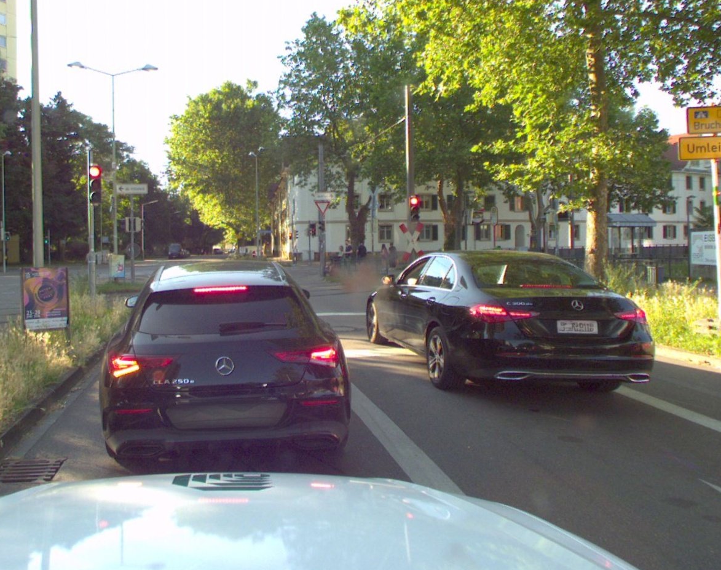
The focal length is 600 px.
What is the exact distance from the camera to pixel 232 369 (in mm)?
3632

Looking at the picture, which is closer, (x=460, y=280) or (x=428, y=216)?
(x=460, y=280)

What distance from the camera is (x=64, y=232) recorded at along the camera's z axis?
55.4 meters

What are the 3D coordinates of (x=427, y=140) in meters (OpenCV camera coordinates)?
(3.29, -8.01, 34.80)

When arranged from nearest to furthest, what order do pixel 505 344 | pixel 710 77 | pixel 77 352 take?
pixel 505 344
pixel 77 352
pixel 710 77

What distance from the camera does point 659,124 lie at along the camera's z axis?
57.1 meters

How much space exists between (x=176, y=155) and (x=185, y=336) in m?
64.2

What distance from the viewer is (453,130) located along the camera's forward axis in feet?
115

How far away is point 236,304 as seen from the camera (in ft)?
13.0

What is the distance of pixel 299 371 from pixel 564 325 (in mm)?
3021

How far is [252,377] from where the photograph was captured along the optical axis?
12.0ft

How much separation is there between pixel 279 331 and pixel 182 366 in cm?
67

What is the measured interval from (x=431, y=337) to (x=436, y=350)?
0.15 m

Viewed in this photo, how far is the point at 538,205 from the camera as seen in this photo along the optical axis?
6791cm

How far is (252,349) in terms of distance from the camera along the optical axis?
3.69 m

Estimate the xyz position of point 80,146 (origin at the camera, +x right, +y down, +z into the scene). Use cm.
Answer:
(-3008, -1457, 5819)

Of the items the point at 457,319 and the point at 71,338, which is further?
the point at 71,338

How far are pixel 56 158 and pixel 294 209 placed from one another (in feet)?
82.3

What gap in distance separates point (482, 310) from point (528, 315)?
0.39 metres

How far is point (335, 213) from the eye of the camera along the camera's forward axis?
58992 millimetres

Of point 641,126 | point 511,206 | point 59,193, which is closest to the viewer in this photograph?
point 59,193

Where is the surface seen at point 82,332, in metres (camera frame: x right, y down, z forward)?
(-4.28, 0.75, 8.47)

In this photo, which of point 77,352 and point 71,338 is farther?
point 71,338
